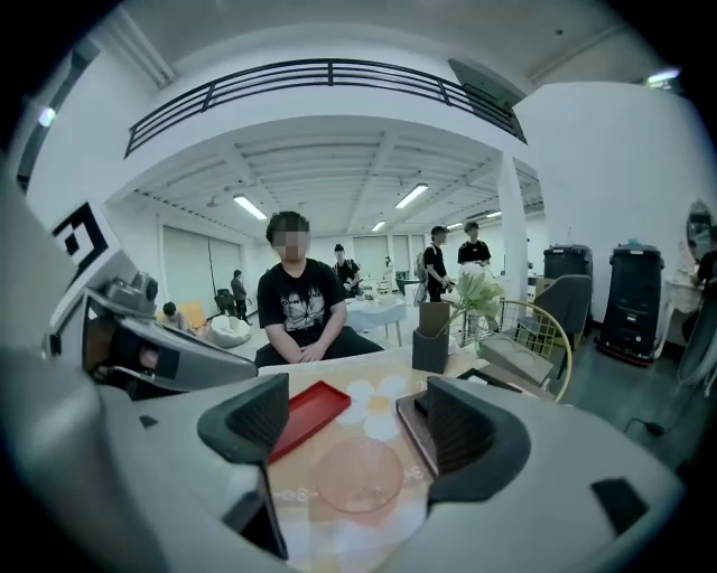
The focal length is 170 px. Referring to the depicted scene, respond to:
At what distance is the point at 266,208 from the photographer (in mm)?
3200

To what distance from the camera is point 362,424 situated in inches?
9.88

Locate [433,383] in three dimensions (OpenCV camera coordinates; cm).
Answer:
(3.8, 4.7, 7.6)

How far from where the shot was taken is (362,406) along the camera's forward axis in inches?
11.58

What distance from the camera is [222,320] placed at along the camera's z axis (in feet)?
9.566

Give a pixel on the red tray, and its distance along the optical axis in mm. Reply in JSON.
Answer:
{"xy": [316, 413], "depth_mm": 280}

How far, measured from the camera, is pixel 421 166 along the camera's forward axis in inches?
93.58

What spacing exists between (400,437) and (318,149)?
2.715 m

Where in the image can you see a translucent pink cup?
[359,476]

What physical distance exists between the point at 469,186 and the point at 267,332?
418.6 cm

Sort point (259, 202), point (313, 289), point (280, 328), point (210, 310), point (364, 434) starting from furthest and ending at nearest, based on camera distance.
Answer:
point (210, 310) > point (259, 202) > point (313, 289) > point (280, 328) > point (364, 434)

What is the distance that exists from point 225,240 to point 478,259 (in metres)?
5.798

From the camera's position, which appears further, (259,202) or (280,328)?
(259,202)

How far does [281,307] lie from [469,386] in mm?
858

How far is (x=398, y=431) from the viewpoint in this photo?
0.227 meters

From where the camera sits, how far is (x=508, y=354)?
43.7 centimetres

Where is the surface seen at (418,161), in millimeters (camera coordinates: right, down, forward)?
(970, -2106, 2254)

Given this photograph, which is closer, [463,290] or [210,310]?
[463,290]

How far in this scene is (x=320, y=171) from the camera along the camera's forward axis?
2335 mm
